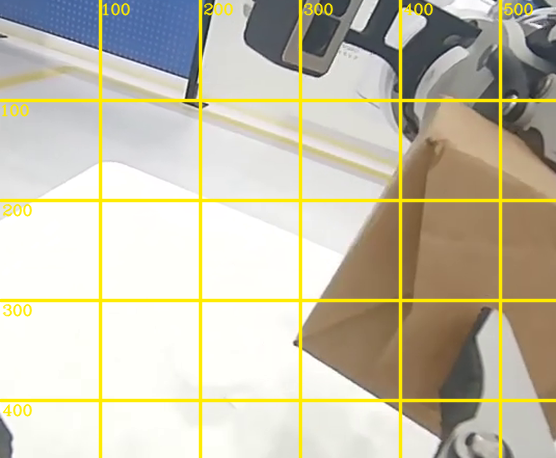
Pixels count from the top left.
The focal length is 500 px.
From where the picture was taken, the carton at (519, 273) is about 0.13 m away.
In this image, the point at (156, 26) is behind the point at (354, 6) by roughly 2.87 m.
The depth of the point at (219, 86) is 3.23 m.
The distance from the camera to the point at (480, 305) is 0.14 m.
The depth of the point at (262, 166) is 2.65 m.
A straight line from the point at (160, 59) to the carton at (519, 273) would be 3.33 m long.
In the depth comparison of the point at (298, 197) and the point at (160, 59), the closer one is the point at (298, 197).
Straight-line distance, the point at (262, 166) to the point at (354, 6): 2.44 m.
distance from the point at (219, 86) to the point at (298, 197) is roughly 1.19 m
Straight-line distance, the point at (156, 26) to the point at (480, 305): 3.31 m.
